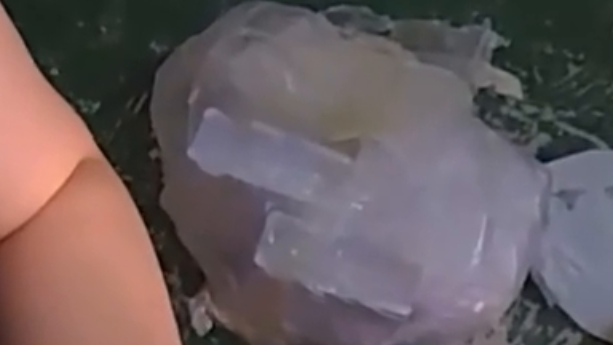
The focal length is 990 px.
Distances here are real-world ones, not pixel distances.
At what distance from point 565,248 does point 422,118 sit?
270 millimetres

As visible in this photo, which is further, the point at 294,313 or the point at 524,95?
the point at 524,95

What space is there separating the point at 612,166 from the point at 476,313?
359 millimetres

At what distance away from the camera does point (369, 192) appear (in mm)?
1015

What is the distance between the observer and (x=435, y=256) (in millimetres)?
1001

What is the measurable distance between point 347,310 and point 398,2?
59.0cm

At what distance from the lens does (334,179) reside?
1024 millimetres

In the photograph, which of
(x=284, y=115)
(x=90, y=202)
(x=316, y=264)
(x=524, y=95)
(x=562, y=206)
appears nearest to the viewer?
(x=90, y=202)

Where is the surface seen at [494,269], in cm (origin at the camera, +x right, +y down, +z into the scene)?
(18.9, 9.8, 102.0)

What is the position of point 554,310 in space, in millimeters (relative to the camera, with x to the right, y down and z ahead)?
(294, 165, 1206)

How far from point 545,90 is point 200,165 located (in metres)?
0.553

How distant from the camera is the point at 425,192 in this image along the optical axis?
40.54 inches

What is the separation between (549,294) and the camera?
1200mm

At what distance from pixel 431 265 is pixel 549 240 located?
0.262m

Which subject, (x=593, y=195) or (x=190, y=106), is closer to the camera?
(x=190, y=106)

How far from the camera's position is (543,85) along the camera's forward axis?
136.9cm

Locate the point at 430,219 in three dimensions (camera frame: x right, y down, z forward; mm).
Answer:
(125, 48, 1015)

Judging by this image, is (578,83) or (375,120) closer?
(375,120)

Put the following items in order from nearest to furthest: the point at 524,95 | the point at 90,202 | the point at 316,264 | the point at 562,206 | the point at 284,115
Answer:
the point at 90,202 → the point at 316,264 → the point at 284,115 → the point at 562,206 → the point at 524,95

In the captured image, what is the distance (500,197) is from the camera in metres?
1.040

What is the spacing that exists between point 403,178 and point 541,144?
0.337m

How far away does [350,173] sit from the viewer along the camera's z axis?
3.382 feet

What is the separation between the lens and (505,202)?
1040mm
